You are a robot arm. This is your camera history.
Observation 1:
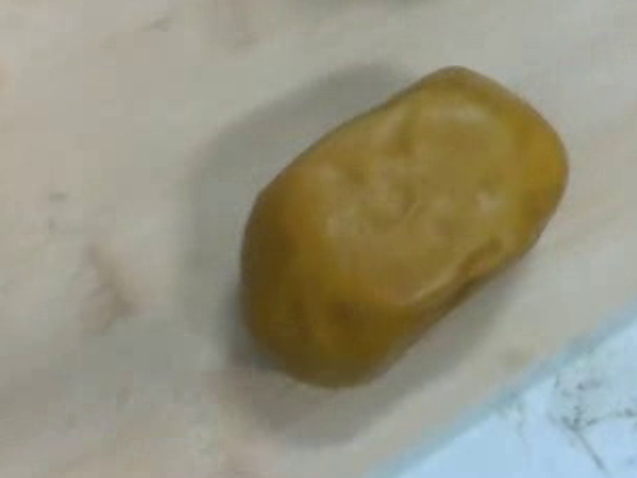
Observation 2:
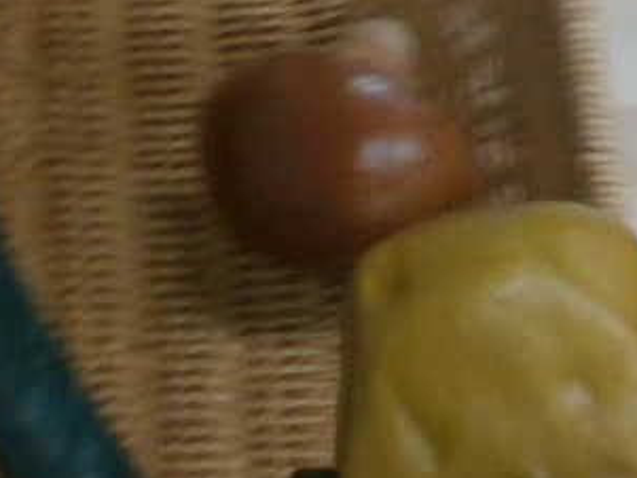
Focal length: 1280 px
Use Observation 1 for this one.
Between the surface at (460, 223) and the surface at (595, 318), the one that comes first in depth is the surface at (460, 223).
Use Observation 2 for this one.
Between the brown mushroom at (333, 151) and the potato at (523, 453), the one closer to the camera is the potato.
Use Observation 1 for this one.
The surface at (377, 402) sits 0.347 meters from the camera.
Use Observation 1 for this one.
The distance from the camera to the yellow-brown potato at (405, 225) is 0.308 meters.
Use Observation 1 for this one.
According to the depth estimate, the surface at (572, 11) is 0.373 meters from the camera.
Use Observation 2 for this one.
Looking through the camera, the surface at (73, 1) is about 0.414 meters away.
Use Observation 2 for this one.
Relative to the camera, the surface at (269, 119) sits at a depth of 0.337 meters.
